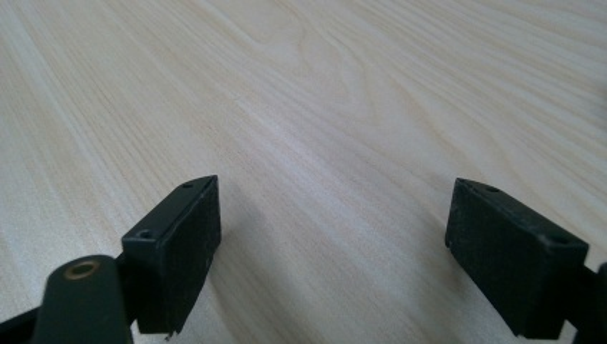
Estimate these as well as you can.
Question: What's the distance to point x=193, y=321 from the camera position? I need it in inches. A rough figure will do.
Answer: 4

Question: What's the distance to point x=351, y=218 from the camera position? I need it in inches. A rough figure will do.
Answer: 4

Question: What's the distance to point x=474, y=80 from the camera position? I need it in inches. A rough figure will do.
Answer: 6

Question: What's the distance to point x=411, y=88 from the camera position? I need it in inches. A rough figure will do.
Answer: 5

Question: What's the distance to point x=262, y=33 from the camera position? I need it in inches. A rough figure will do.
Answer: 6

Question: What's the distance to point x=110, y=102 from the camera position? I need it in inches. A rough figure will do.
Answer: 5

